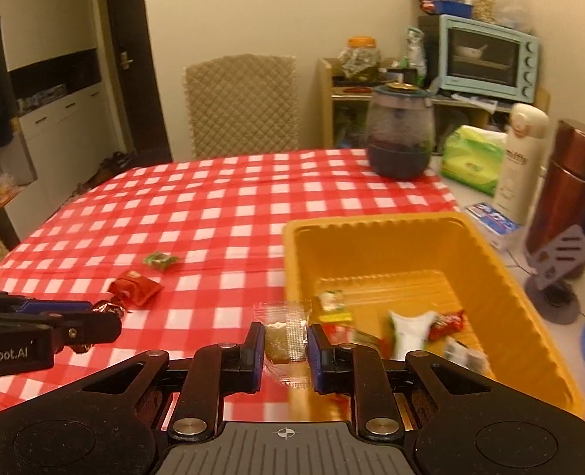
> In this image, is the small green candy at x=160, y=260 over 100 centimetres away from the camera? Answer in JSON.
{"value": false}
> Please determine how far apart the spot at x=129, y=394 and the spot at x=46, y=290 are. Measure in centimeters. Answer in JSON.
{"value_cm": 44.5}
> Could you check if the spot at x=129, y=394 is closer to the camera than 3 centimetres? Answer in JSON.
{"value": false}
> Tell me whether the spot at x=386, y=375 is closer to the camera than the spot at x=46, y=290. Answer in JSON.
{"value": true}
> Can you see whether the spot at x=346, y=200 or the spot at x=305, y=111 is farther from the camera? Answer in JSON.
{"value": "spot at x=305, y=111"}
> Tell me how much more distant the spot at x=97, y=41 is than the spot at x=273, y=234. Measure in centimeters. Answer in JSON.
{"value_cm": 185.8}
